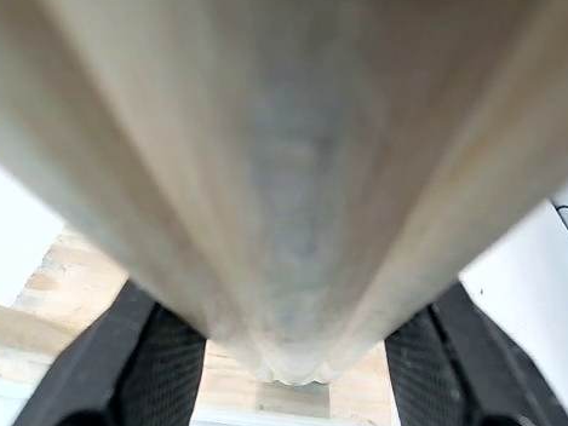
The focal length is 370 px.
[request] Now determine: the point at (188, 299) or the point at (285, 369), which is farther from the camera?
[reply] The point at (285, 369)
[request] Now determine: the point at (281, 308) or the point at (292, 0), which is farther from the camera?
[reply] The point at (281, 308)
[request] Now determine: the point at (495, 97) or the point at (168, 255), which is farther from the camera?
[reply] The point at (168, 255)
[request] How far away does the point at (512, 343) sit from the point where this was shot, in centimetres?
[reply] About 6.1 cm
